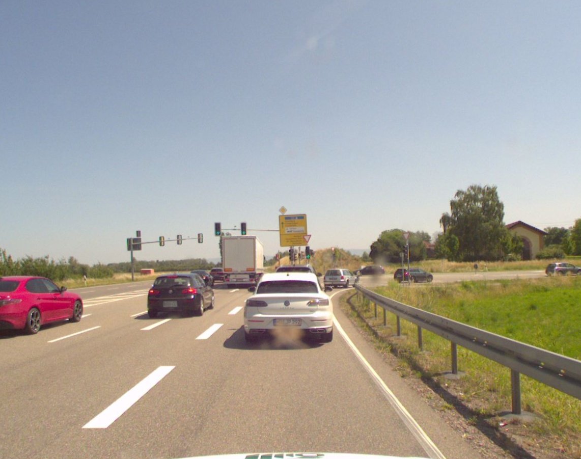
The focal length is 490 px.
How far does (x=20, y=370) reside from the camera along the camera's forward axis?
299 inches

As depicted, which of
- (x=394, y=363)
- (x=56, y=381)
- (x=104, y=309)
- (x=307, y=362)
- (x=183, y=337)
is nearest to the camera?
(x=56, y=381)

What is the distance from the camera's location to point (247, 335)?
9.98 m

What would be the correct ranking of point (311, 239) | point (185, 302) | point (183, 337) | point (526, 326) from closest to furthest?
point (183, 337), point (185, 302), point (526, 326), point (311, 239)

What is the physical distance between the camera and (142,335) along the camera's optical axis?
11.3m

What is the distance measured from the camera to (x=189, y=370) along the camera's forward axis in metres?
7.24

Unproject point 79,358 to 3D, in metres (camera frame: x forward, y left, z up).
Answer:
(8.48, 3.75, -2.26)

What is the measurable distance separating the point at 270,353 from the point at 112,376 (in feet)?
9.26

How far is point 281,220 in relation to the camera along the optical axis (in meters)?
47.7

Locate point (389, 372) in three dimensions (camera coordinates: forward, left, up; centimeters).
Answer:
(712, -142, -206)

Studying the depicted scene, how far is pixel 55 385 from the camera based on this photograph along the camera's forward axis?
6.46 m

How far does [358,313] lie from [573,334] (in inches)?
444

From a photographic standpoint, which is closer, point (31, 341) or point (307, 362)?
point (307, 362)

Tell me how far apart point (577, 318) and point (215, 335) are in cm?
2204

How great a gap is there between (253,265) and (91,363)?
94.7 ft

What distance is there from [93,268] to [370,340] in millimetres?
59668

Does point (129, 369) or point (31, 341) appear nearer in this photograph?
point (129, 369)

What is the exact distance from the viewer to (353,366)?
7.50 meters

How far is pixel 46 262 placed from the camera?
46131 mm

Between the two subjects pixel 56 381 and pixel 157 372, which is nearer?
pixel 56 381

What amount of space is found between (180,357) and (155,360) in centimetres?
48

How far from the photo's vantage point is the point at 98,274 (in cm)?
6053

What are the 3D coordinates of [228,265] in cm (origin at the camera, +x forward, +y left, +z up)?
(3697, 478, -274)
